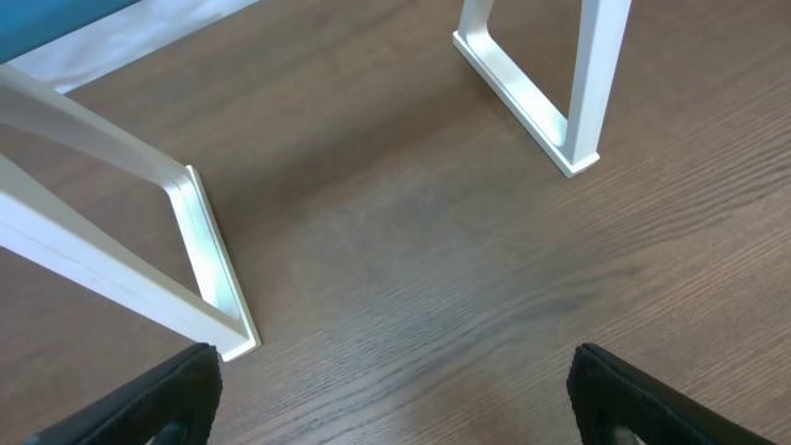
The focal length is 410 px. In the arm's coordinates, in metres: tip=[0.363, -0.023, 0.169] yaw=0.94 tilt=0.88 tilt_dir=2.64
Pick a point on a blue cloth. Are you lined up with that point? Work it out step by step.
Blue cloth: at (37, 20)
Going straight down, the gripper lands at: (436, 378)
Offset right in the image ≈ -0.107 m
Offset up in the image ≈ 0.096 m
Image right, in the arm's axes = (cos(yaw), sin(yaw)) = (cos(0.94), sin(0.94)) = (0.590, 0.808)
Image up, in the arm's axes = (-sin(yaw), cos(yaw)) = (-0.808, 0.590)
Move = offset right * image right + offset up * image up = -0.107 * (0.590, 0.808) + 0.096 * (-0.808, 0.590) = (-0.141, -0.030) m
New position = tip + move = (0.363, -0.023) + (-0.141, -0.030) = (0.222, -0.053) m
Distance to move = sqrt((-0.141)^2 + (-0.030)^2) = 0.144 m
Lined up (within 0.02 m)? 0.144 >= 0.02, so no
